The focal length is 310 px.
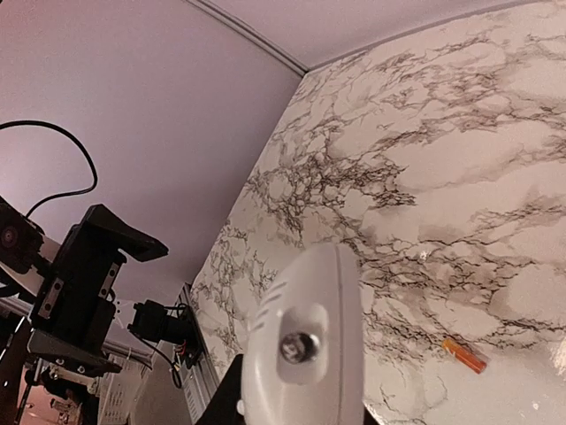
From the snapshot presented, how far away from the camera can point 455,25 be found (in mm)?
355

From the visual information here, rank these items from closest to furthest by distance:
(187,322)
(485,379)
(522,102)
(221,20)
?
(485,379) → (522,102) → (187,322) → (221,20)

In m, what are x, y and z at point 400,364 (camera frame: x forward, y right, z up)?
(0.239, 0.113, -0.140)

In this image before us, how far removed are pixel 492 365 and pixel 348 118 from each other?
44.2 centimetres

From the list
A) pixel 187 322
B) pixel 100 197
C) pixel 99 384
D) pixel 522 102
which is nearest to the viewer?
pixel 522 102

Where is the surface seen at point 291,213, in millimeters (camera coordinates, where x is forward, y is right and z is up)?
(531, 27, -6)

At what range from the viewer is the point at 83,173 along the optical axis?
27.04 inches

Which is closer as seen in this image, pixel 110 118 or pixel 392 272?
pixel 392 272

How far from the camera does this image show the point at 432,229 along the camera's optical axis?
0.916 feet

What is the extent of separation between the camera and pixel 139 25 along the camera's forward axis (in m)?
0.680

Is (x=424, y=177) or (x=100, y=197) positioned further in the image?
(x=100, y=197)

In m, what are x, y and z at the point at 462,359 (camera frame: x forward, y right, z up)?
(0.187, 0.145, -0.116)

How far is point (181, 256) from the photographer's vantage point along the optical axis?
2.719 ft

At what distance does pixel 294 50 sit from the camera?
0.793m

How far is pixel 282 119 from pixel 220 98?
7.38 inches

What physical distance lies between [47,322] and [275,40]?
854 millimetres

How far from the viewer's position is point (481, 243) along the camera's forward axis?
22.5 cm

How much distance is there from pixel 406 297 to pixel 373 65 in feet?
1.446

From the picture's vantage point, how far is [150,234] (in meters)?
0.788

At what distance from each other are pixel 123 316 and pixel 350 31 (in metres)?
0.789

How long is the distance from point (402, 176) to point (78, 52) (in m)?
0.832

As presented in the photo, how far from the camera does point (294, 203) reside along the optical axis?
536mm
